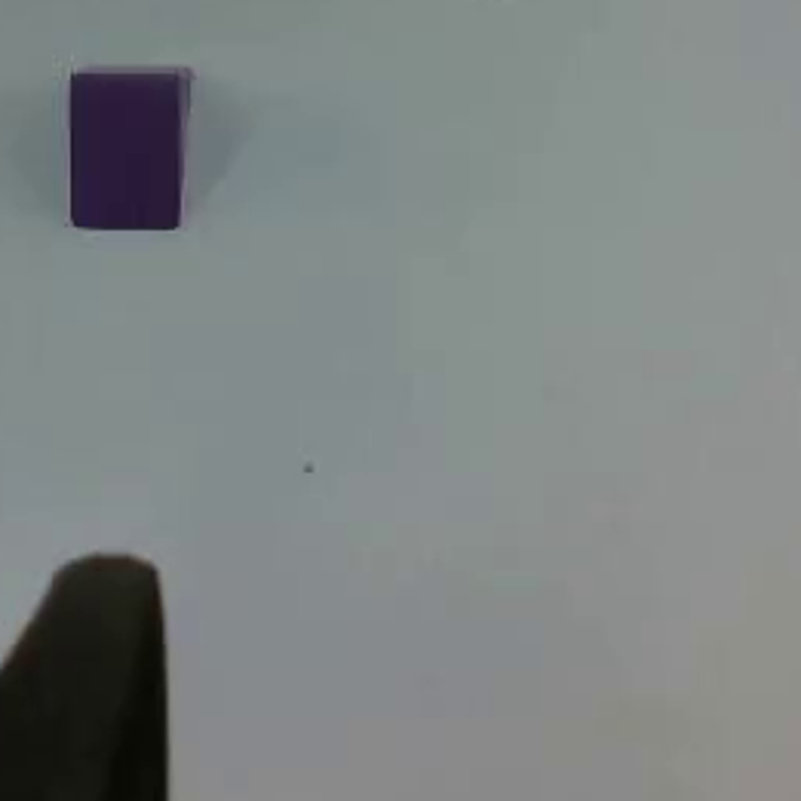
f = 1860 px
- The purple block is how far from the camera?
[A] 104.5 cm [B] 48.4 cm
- B
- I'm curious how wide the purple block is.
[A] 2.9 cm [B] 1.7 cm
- A
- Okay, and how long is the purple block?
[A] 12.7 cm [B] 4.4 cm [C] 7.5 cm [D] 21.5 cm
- B
